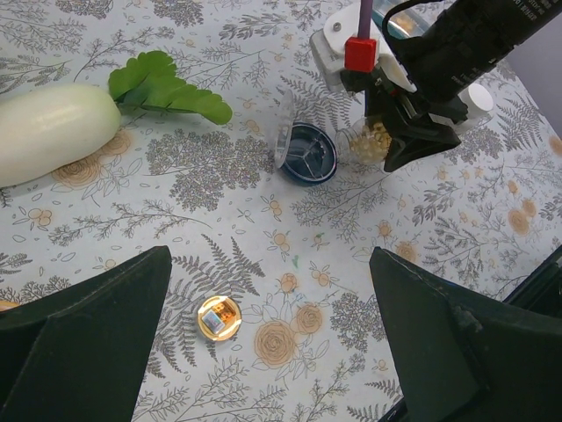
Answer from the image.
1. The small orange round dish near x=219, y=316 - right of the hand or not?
no
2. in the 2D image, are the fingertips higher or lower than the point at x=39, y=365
Higher.
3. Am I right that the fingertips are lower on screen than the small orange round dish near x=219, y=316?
No.
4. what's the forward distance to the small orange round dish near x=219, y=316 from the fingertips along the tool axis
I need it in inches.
About 1.5 inches.
